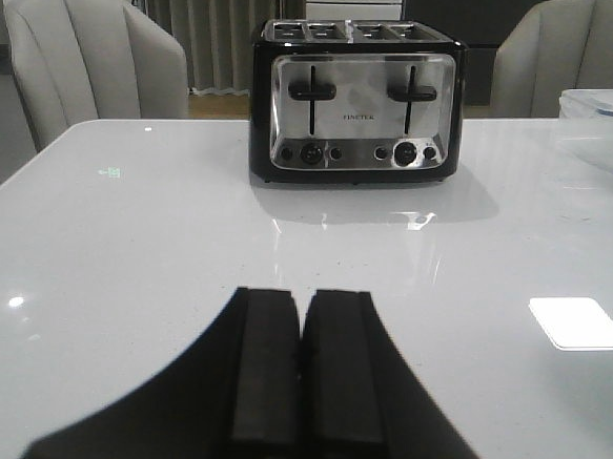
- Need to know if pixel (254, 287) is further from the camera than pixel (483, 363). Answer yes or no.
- Yes
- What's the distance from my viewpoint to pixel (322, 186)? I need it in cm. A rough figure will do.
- 65 centimetres
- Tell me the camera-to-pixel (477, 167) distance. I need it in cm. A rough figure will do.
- 72 centimetres
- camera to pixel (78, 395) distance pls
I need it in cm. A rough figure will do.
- 34 centimetres
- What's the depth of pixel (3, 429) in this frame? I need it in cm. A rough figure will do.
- 32 centimetres
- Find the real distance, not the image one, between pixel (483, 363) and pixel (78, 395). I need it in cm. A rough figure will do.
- 28 centimetres
